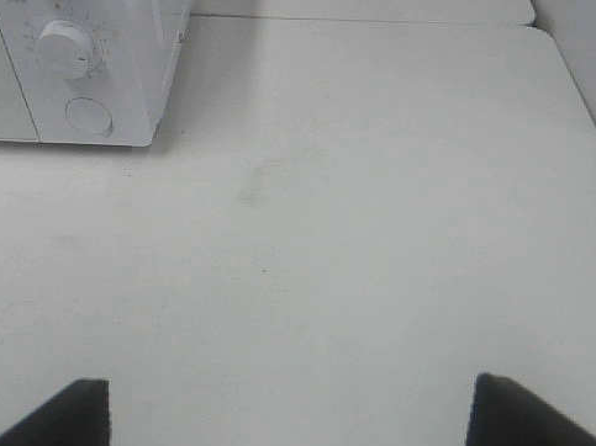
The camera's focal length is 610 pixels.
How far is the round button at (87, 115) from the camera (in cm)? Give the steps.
Real size ≈ 3.4 cm
Edges: (67, 115), (110, 115)
Size in pixels = 110 - 67 = 43 px
Depth = focal length · real size / size in pixels = 610 · 3.4 / 43 = 48.2 cm
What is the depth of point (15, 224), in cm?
46.8
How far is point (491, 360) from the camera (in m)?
0.40
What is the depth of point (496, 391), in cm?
10.9
